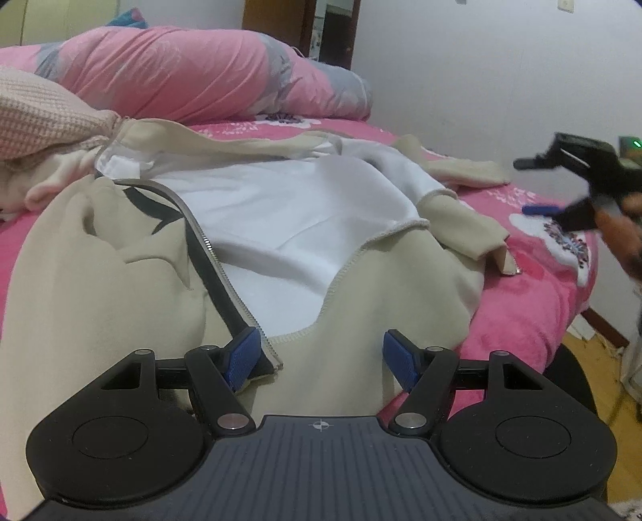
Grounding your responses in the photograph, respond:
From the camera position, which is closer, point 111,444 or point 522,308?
point 111,444

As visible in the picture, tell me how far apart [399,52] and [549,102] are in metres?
0.986

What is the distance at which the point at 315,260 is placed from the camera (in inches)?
9.46

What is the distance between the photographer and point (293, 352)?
173mm

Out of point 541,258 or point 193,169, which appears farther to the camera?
point 193,169

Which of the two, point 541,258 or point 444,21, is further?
point 444,21

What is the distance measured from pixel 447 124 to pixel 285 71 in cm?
103.3

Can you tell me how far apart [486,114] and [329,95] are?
0.864m

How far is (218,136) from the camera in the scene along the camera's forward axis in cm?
61.4

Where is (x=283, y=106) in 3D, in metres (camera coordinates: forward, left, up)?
(0.851, 0.125, 0.502)

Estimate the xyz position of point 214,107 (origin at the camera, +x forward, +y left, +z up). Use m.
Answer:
(0.664, 0.279, 0.408)

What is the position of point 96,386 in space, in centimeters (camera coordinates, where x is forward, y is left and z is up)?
(6.4, 6.6, -3.5)

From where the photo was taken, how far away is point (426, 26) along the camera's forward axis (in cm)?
126.4

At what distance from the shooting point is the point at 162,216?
0.808 feet

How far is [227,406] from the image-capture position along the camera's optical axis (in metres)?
0.067

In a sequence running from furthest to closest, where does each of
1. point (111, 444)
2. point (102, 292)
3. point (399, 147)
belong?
1. point (399, 147)
2. point (102, 292)
3. point (111, 444)

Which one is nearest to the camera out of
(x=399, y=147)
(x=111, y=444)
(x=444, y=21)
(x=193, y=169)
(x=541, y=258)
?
(x=111, y=444)

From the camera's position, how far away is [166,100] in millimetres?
562

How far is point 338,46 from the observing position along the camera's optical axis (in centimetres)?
207.2

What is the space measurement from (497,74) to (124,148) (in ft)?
5.126

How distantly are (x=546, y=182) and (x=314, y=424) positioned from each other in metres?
1.499

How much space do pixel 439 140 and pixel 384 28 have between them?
89.5 centimetres

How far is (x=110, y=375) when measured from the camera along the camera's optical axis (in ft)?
0.236
